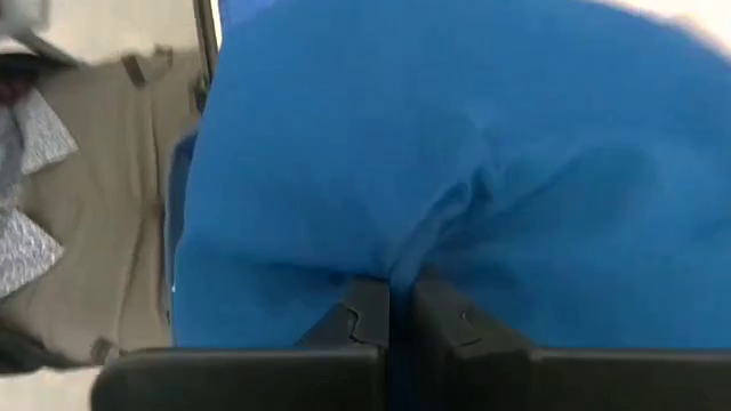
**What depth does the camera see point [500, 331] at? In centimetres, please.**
6 cm

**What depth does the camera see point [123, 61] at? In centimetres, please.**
63 cm

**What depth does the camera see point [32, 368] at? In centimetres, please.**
60 cm

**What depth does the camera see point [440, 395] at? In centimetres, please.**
6 cm

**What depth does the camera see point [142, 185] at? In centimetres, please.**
60 cm

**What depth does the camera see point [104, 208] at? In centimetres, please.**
60 cm

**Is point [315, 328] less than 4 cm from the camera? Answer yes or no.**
no

